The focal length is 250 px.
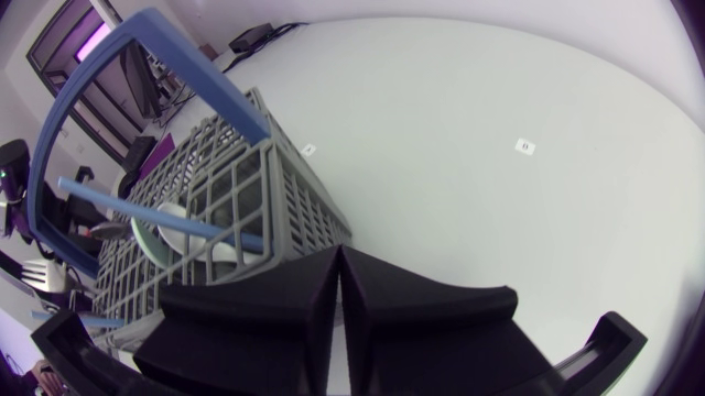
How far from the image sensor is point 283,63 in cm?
52.6

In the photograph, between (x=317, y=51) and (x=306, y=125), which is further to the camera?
(x=317, y=51)

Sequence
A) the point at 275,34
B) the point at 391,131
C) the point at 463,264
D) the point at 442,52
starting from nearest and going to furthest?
the point at 463,264 → the point at 391,131 → the point at 442,52 → the point at 275,34

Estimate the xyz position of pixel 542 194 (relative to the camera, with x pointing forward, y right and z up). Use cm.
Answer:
(15.3, 16.0, -0.7)

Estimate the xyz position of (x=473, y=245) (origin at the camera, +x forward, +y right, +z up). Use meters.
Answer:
(0.160, 0.094, -0.044)

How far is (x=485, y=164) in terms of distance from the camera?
191 millimetres

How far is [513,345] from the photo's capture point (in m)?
0.03

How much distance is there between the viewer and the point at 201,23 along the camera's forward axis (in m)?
1.37

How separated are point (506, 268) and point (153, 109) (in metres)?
0.94

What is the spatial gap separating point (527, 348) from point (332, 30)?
2.191 ft

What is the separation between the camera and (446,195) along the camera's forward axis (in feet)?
0.63

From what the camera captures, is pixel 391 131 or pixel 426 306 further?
pixel 391 131

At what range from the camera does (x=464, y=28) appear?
331 mm

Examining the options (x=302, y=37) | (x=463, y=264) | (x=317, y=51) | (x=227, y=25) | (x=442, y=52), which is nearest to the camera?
(x=463, y=264)

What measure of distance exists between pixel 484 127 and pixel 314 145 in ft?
0.62

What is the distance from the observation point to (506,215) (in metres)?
0.16

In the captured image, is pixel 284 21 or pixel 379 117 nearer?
pixel 379 117

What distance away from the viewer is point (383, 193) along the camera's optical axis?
0.714 feet

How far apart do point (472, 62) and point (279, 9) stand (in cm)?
76.4

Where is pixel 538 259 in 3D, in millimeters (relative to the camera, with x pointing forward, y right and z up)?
(131, 138, -52)

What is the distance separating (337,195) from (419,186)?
77mm

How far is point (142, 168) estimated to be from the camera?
0.61 meters

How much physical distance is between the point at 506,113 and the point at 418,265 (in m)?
0.18
